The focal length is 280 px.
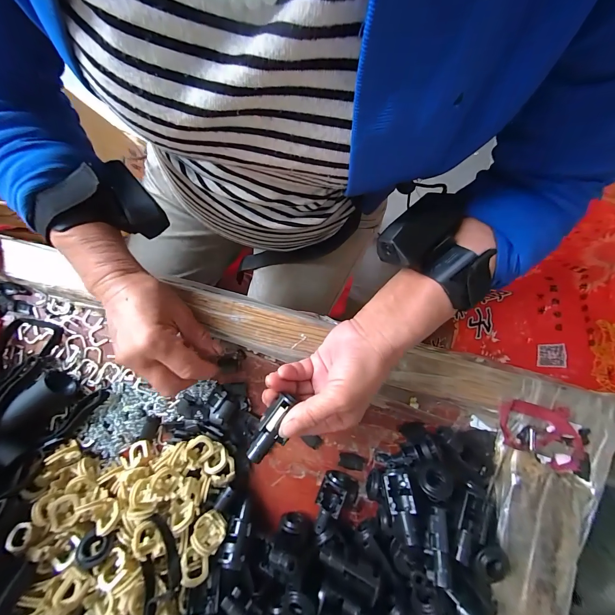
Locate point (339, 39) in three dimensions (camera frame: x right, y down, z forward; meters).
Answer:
(0.014, -0.116, 0.122)

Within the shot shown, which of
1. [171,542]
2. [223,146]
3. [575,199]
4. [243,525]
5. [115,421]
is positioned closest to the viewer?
[223,146]

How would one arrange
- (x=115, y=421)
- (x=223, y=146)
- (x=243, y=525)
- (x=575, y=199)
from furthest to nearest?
(x=115, y=421) → (x=243, y=525) → (x=575, y=199) → (x=223, y=146)

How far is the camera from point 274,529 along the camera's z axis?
272 mm

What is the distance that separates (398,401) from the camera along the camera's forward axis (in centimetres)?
28.4

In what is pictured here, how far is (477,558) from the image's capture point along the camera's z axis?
0.22 metres

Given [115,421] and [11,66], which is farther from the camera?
[115,421]

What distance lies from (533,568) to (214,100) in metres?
0.41

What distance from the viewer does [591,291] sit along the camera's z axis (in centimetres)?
46.2

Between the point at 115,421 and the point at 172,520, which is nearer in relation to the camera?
the point at 172,520

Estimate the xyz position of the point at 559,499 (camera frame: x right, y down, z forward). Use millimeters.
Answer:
(219, 167, 247)

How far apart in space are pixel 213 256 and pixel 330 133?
347 millimetres

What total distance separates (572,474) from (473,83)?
12.73 inches

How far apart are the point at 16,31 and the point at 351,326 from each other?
0.30 metres

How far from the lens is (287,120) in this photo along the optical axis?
0.15 m

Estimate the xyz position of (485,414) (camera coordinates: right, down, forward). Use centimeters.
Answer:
(17.0, 10.2, 27.2)

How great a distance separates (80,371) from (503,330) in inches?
28.63

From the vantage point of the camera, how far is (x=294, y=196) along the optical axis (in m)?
0.27

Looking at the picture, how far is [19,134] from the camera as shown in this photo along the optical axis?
8.17 inches

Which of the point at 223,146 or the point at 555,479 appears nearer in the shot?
the point at 223,146

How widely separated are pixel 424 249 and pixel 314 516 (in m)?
0.27

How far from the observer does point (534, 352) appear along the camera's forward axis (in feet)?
1.78

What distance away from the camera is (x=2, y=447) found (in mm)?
259
